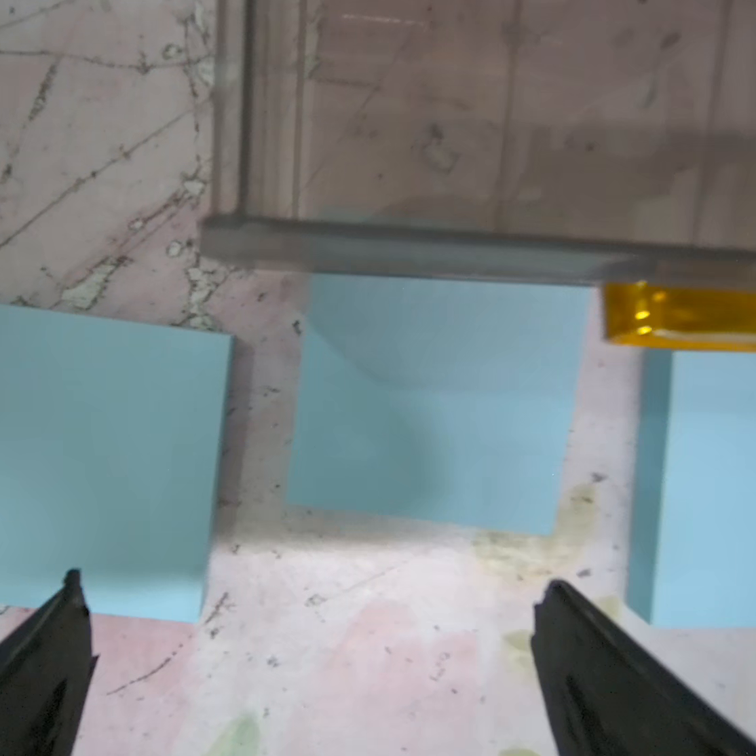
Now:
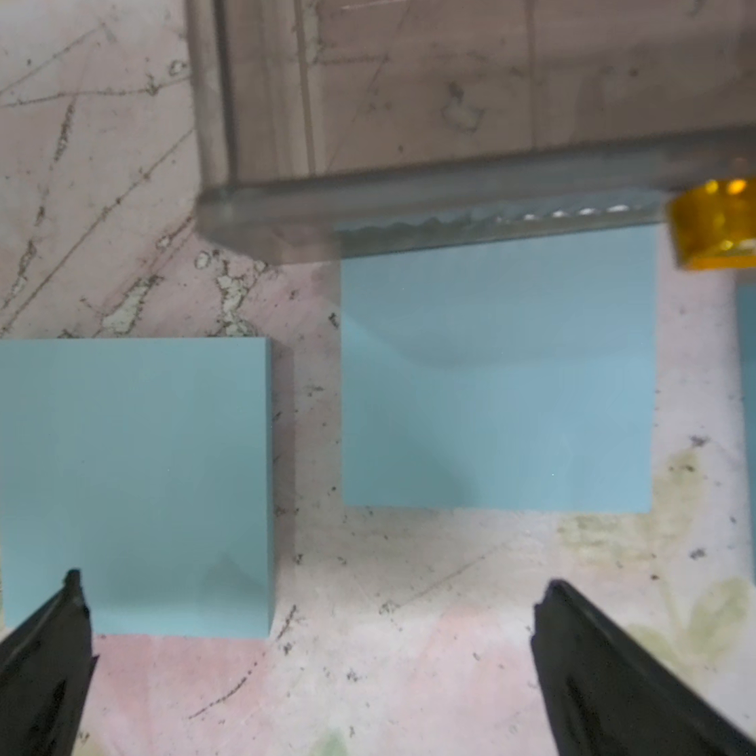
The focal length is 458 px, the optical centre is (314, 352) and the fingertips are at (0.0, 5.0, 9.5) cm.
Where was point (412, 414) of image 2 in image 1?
[359, 426]
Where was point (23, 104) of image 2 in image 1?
[0, 53]
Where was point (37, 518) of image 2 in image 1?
out of view
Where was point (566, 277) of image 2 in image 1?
[509, 321]
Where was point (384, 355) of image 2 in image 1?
[342, 368]
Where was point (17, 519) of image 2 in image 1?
out of view
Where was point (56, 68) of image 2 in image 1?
[42, 24]
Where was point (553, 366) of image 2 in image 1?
[488, 399]
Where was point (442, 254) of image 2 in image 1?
[405, 284]
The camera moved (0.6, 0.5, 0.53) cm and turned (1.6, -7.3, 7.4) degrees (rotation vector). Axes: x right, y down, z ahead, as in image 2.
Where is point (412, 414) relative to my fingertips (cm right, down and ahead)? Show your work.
In image 1: (359, 426)
Lens distortion: small
Corrected for the turn = (359, 426) rotated by (-1.6, 7.3, -7.4) degrees = (430, 431)
Parallax in x = 430 - 412 = 18 px
Pixels from centre = 430 - 314 = 116 px
Depth = (focal length × move right - pixels from centre × move ahead) / parallax = (458 × 0.6 - 116 × 0.53) / 18 = (274.8 - 61.48) / 18 = 213.32 / 18 = 11.9 cm
Right of the camera = (x - centre x) × depth / focal length = (412 - 314) × 11.9 / 458 = 2.5 cm
Down from the camera = (y - centre y) × depth / focal length = (414 - 352) × 11.9 / 458 = 1.6 cm
From the fingertips = (right, down, depth) - fingertips = (2.5, 1.6, 11.9) - (0.0, 5.0, 9.5) = (2.5, -3.4, 2.4) cm
Between the fingers? no
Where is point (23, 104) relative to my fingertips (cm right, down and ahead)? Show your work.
In image 1: (0, 53)
Lens distortion: small, but non-square pixels can throw off triangulation
Depth ≈ 13.2 cm
Right of the camera ≈ -8.4 cm
Down from the camera ≈ -6.7 cm
From the fingertips = (right, down, depth) - fingertips = (-8.4, -6.7, 13.2) - (0.0, 5.0, 9.5) = (-8.4, -11.7, 3.7) cm
Between the fingers? no
